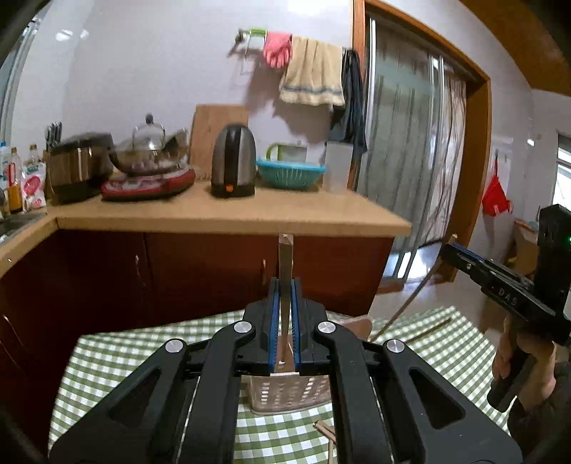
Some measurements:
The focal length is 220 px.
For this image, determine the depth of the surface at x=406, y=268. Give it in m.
1.616 meters.
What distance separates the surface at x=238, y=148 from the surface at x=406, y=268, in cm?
162.5 centimeters.
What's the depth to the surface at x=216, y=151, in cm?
59.9 centimeters.
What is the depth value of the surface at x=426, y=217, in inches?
57.6 inches.
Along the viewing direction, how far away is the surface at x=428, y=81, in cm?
113.3 centimeters.
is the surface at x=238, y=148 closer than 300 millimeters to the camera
No.
